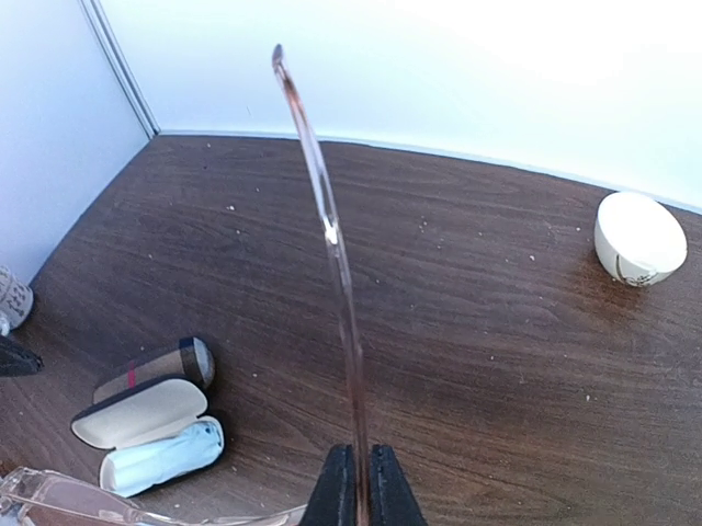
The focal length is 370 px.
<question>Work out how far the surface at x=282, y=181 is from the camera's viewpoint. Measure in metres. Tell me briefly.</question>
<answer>The distance from the camera to the surface at x=282, y=181 is 0.545 metres.</answer>
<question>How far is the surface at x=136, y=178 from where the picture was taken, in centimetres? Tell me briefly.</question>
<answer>Along the camera's viewing axis, the surface at x=136, y=178 is 63.5 centimetres out.</answer>
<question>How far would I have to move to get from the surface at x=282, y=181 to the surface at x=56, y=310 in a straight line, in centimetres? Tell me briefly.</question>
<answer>The estimated distance from the surface at x=56, y=310 to the surface at x=282, y=181 is 42.4 centimetres.</answer>
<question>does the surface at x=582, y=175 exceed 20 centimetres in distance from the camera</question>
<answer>yes</answer>
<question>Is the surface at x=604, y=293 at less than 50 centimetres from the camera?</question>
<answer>yes</answer>
